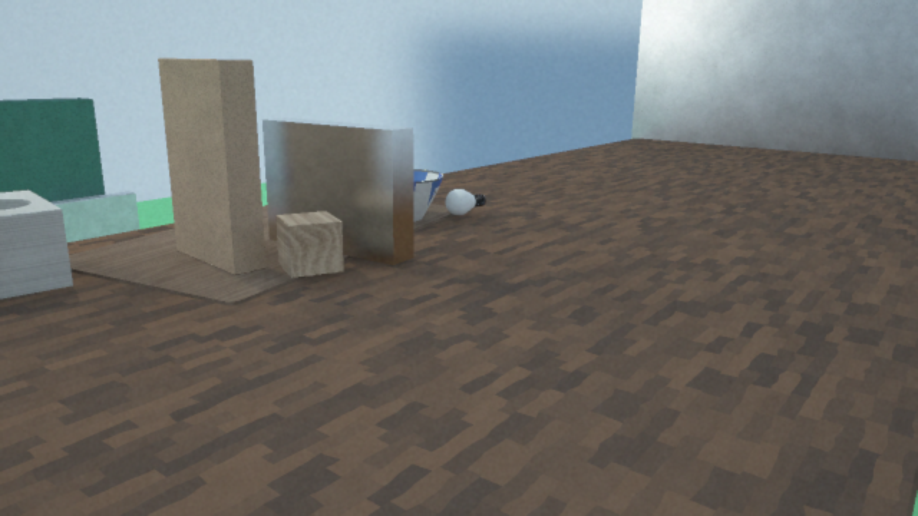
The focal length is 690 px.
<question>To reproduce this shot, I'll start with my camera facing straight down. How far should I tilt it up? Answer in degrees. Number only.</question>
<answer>74</answer>
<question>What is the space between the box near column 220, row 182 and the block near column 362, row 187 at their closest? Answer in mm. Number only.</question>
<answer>52</answer>
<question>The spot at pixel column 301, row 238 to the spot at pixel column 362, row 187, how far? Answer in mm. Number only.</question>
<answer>73</answer>
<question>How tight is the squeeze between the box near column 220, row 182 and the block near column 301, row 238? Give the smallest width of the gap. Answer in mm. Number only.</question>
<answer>12</answer>
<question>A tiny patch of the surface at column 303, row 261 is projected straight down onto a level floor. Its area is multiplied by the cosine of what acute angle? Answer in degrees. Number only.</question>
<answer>90</answer>
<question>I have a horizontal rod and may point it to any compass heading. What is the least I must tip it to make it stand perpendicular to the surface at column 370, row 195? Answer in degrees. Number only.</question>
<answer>0</answer>
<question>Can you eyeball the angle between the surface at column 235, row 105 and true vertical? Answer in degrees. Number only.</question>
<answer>0</answer>
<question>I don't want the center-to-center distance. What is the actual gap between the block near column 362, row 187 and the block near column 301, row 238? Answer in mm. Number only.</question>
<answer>17</answer>
